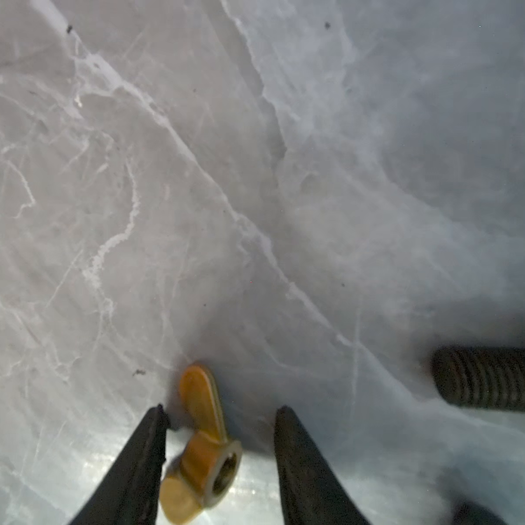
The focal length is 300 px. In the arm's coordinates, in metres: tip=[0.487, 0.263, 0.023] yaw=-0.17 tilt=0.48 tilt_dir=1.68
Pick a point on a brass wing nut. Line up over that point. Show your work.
Brass wing nut: pixel (205, 449)
Spot straight below the gripper: (217, 423)
Offset right in the picture ≈ -0.003 m
Offset up in the picture ≈ -0.004 m
Picture right, in the arm's axes = (cos(yaw), sin(yaw)) = (cos(-0.17), sin(-0.17)) = (0.986, -0.169)
Picture up, in the arm's axes = (-sin(yaw), cos(yaw)) = (0.169, 0.986)
Move = offset right · picture right + offset up · picture up = -0.003 · (0.986, -0.169) + (-0.004) · (0.169, 0.986) = (-0.004, -0.003) m
New position = tip + move = (0.487, 0.263) + (-0.004, -0.003) = (0.483, 0.260) m
Length of the move = √((-0.004)² + (-0.003)²) = 0.005 m
Lined up to begin with (within 0.02 m)? 0.005 < 0.02, so yes
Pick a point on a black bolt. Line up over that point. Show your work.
Black bolt: pixel (518, 381)
Spot straight below the gripper: (217, 423)
Offset right in the picture ≈ 0.079 m
Offset up in the picture ≈ 0.021 m
Picture right, in the arm's axes = (cos(yaw), sin(yaw)) = (cos(-0.17), sin(-0.17)) = (0.986, -0.169)
Picture up, in the arm's axes = (-sin(yaw), cos(yaw)) = (0.169, 0.986)
Move = offset right · picture right + offset up · picture up = 0.079 · (0.986, -0.169) + 0.021 · (0.169, 0.986) = (0.081, 0.007) m
New position = tip + move = (0.487, 0.263) + (0.081, 0.007) = (0.568, 0.270) m
Length of the move = √(0.081² + 0.007²) = 0.081 m
Lined up to begin with (within 0.02 m)? 0.081 ≥ 0.02, so no
